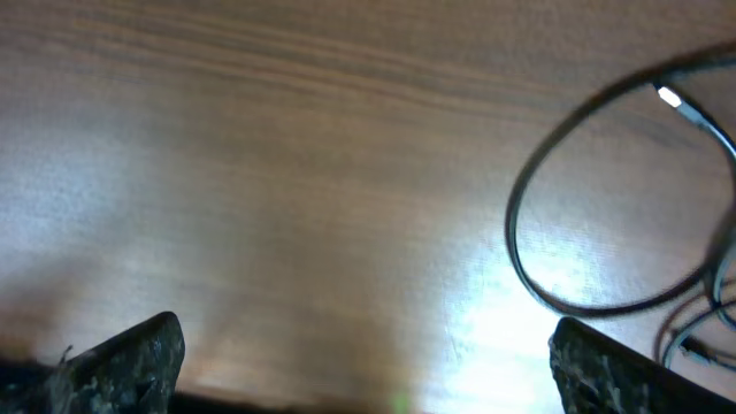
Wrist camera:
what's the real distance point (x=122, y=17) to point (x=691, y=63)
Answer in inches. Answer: about 14.3in
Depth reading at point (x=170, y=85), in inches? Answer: about 10.3in
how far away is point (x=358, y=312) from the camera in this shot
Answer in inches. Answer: about 12.5in
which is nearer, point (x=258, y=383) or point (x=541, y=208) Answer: point (x=541, y=208)
